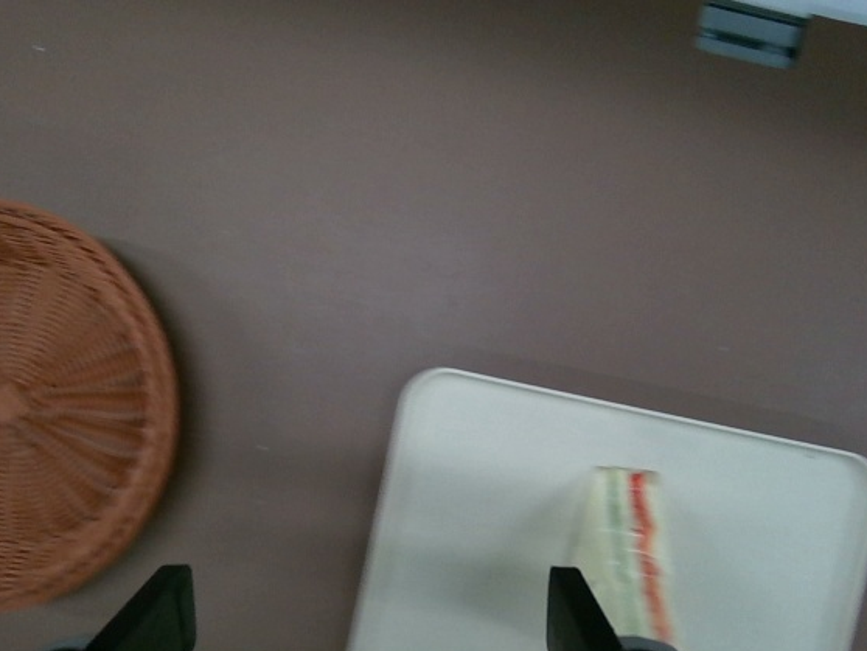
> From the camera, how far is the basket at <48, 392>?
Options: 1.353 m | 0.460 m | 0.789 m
0.460 m
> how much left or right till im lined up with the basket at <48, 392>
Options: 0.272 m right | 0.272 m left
0.272 m left
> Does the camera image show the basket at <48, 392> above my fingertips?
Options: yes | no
yes
